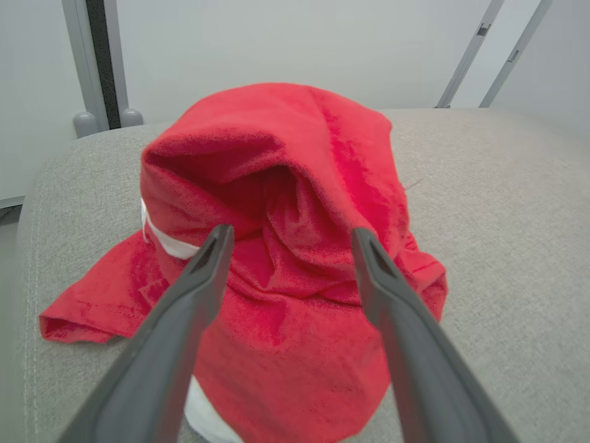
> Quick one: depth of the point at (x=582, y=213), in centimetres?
36.6 cm
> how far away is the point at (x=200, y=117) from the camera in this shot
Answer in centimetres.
11.4 cm
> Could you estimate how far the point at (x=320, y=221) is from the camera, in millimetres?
116 mm
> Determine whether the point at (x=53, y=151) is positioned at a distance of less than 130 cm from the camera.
yes
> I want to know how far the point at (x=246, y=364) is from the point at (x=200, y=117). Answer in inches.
3.9 in
